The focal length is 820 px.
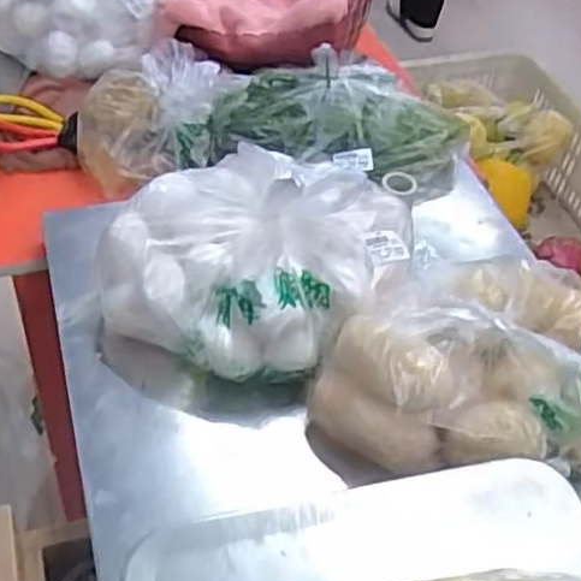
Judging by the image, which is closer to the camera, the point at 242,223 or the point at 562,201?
the point at 242,223

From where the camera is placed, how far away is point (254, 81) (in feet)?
2.98

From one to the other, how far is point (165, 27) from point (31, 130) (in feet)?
0.67

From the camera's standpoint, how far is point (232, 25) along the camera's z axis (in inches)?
37.70

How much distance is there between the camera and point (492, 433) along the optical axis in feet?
1.91

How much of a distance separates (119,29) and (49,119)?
162 mm

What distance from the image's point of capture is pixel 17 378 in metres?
1.03

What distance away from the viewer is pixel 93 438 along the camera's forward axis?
2.111 feet

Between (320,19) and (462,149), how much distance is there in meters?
0.23

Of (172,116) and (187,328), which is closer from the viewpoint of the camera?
(187,328)

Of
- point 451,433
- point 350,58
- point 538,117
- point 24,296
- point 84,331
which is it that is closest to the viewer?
point 451,433

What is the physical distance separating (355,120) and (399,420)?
1.319ft

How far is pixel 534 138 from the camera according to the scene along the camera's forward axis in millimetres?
1421

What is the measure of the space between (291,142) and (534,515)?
0.49 m

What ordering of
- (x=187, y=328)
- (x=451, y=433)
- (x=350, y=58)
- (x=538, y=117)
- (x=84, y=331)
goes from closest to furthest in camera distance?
(x=451, y=433) < (x=187, y=328) < (x=84, y=331) < (x=350, y=58) < (x=538, y=117)

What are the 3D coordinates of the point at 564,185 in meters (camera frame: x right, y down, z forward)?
(0.495, -0.190, 1.496)

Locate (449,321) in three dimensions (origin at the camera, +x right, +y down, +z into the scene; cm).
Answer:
(11.7, 2.3, 61.1)

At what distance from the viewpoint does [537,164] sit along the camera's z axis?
146.6cm

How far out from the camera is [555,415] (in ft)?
2.04

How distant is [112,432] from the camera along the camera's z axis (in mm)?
646

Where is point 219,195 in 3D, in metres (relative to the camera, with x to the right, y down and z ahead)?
(-0.062, -0.083, 0.709)

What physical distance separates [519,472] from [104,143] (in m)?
0.55

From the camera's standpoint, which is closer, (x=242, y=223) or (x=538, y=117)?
(x=242, y=223)
